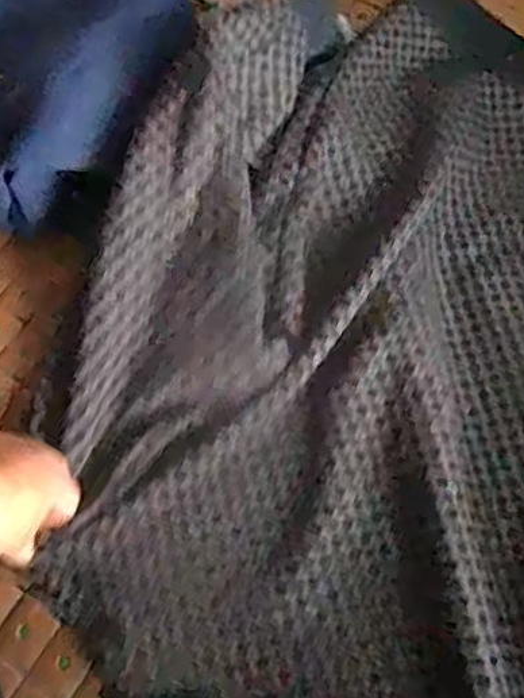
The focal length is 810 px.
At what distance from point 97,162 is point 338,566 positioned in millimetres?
346

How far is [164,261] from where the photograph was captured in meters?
0.564

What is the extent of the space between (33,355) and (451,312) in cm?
31.9

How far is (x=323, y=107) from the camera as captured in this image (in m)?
0.632

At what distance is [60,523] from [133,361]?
0.390 ft

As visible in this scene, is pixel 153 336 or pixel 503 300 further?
pixel 503 300

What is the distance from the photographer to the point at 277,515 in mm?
559

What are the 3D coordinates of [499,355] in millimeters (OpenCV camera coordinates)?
(175, 4, 608)

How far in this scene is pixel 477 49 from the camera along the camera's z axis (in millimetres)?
716

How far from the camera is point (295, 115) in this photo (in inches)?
25.05

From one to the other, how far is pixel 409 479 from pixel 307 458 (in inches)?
2.75

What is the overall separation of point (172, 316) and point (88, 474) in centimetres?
12.0

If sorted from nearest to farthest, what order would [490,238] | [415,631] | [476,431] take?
[415,631], [476,431], [490,238]

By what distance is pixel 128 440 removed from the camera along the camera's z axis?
21.62 inches

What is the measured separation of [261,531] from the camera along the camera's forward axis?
55.6 centimetres

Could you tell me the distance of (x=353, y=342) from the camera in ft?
1.928

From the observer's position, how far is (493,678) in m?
0.489

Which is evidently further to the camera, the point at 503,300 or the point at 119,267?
the point at 503,300

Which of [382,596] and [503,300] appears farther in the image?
[503,300]

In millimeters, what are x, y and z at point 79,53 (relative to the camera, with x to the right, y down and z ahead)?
(-136, -220, 581)

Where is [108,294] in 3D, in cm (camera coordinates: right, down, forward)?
(-10.5, -3.7, 54.6)

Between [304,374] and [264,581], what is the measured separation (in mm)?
139

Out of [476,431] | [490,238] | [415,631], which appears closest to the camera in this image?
[415,631]
